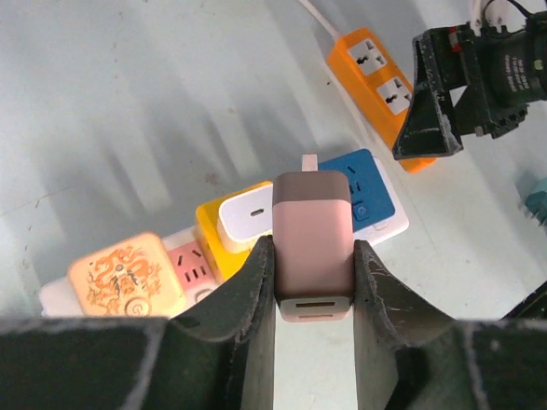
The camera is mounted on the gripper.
Input: How much distance separates the camera from the bare pink socket @ (192, 266)? Tell me briefly.
Output: I'd estimate 31.6 cm.
Input: How wide do my fingers need to spread to hold the pink plug @ (312, 226)? Tell me briefly.
Output: Approximately 2.6 cm.
Input: Depth reading at the pink plug @ (312, 226)? Tell me briefly.
Output: The camera is 13.0 cm from the pink plug @ (312, 226).
Input: Estimate how far from the lens the yellow-and-white adapter @ (240, 219) is. Tell me briefly.
Output: It's 23.5 cm away.
Input: Quick one: depth of the orange adapter @ (124, 273)? Tell me briefly.
Output: I'd say 24.7 cm.
